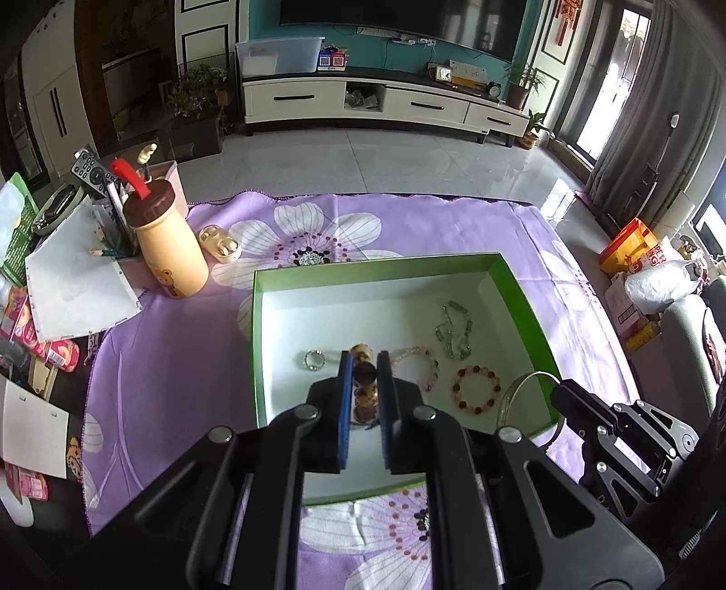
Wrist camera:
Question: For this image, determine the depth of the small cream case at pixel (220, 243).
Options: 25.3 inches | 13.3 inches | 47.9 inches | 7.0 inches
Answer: 13.3 inches

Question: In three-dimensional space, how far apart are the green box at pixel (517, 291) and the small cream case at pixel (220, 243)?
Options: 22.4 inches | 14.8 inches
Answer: 14.8 inches

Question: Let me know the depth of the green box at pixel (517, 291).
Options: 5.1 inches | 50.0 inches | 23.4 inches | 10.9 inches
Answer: 10.9 inches

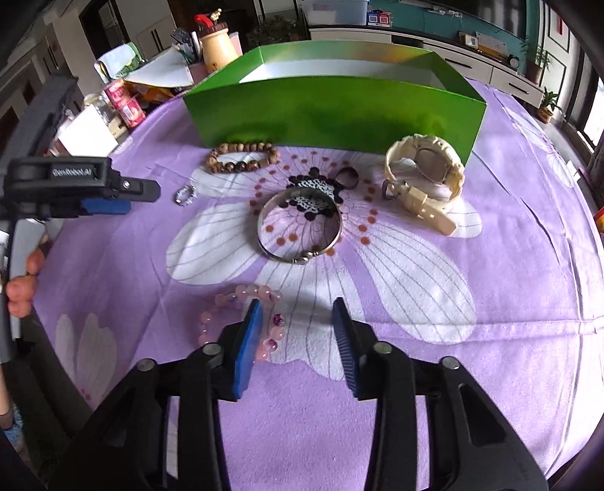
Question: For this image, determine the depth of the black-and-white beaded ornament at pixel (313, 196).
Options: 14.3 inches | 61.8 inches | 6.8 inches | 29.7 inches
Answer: 6.8 inches

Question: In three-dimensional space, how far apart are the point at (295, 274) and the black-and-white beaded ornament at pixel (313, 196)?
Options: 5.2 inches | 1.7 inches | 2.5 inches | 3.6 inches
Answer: 2.5 inches

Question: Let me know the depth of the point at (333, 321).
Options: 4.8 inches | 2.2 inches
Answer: 4.8 inches

